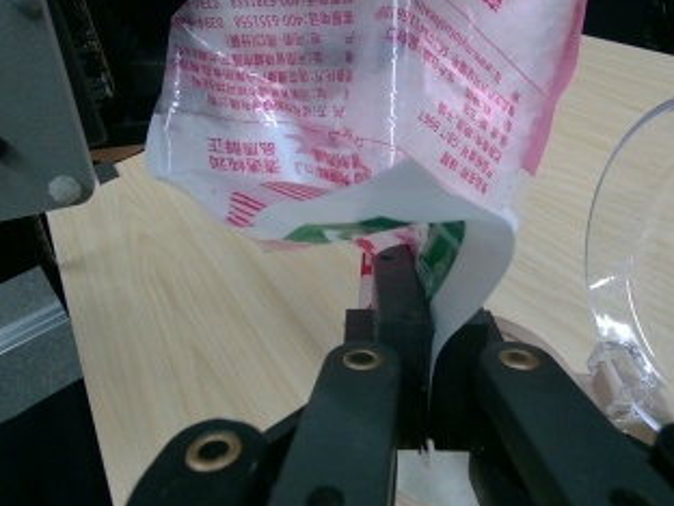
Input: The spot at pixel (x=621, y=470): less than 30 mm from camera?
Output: No
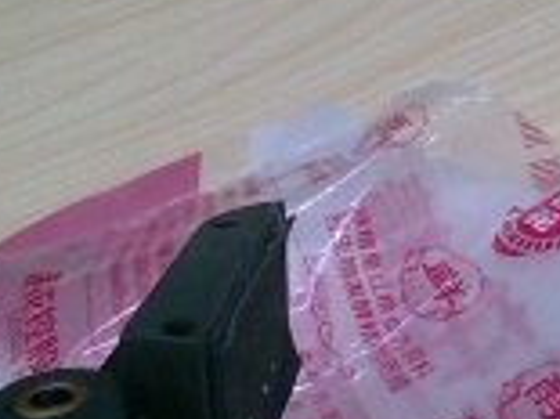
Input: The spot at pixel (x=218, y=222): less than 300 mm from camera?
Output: Yes
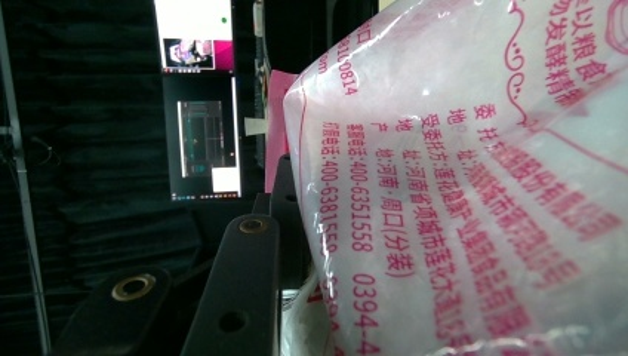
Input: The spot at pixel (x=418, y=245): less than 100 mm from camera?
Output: Yes
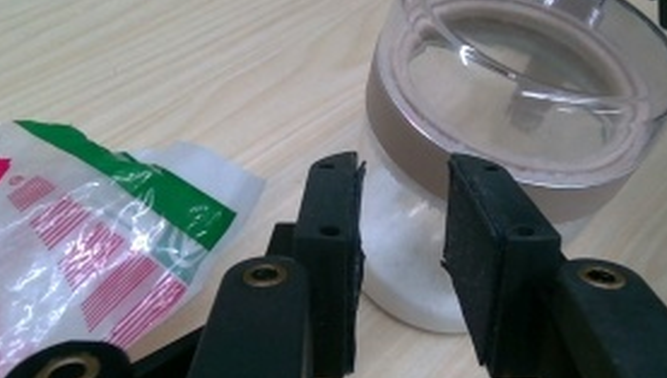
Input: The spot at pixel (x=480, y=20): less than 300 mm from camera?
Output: Yes
